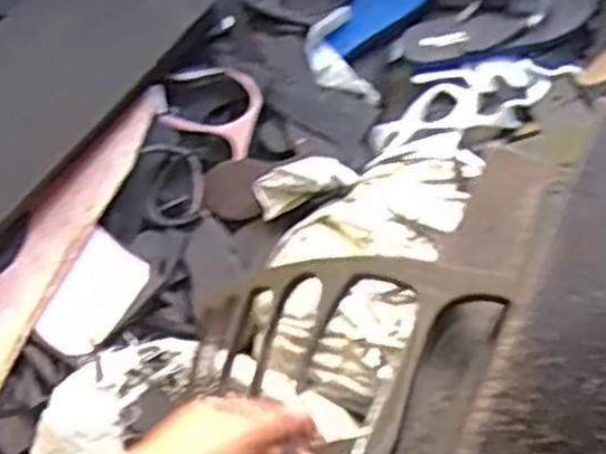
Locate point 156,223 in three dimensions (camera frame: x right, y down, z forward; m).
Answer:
(-0.219, -0.006, 1.281)

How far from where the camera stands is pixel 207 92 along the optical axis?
1314 mm

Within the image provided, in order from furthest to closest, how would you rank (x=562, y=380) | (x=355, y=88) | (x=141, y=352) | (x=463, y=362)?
(x=355, y=88) > (x=141, y=352) > (x=463, y=362) > (x=562, y=380)

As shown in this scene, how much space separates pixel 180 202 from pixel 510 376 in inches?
35.37

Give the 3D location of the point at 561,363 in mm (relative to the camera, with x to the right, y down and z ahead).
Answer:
(131, 70, 447)

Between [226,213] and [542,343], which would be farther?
[226,213]

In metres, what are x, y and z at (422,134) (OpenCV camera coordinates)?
(0.165, -0.128, 1.198)

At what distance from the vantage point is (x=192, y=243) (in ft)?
4.180

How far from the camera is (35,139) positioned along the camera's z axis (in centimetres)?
129.8

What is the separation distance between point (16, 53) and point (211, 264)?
0.466 m

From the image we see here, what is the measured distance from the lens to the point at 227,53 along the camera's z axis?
53.01 inches

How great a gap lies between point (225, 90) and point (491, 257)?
81.7cm

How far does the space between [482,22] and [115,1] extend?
21.43 inches

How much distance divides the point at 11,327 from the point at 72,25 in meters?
0.468

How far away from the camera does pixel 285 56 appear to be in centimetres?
132.5

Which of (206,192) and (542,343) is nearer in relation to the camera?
(542,343)

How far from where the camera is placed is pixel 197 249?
126.9cm

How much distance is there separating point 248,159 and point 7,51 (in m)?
0.426

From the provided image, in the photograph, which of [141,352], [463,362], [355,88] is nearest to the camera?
[463,362]

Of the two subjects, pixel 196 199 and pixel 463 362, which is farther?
pixel 196 199

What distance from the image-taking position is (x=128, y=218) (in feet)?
4.213

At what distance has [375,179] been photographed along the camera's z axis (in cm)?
117.5

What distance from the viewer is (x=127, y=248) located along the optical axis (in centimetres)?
127.2
